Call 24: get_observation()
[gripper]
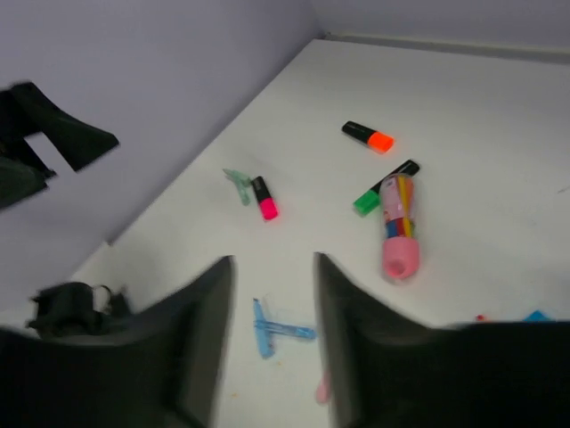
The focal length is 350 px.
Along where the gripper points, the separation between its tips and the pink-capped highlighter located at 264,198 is 31.9 cm.
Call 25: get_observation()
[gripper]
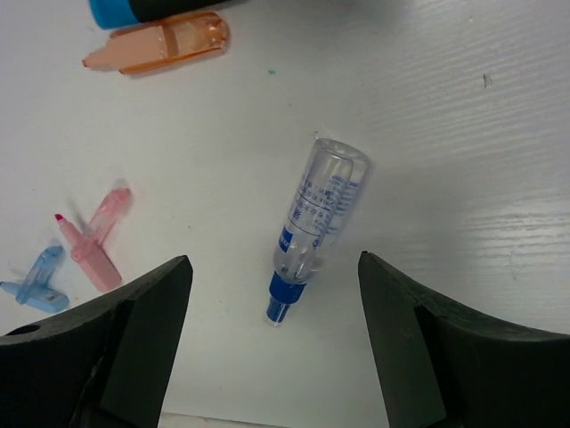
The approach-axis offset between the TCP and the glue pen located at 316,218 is 4.3 cm.
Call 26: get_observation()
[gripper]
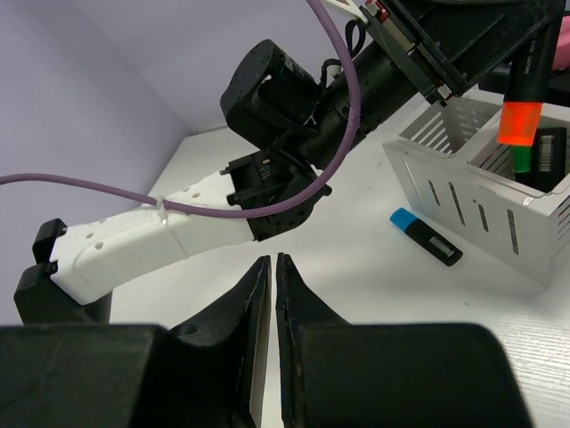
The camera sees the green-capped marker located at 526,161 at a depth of 32.2 cm.
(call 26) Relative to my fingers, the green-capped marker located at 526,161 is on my right.
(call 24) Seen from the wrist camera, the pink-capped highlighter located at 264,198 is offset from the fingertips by 3.1 cm to the left.
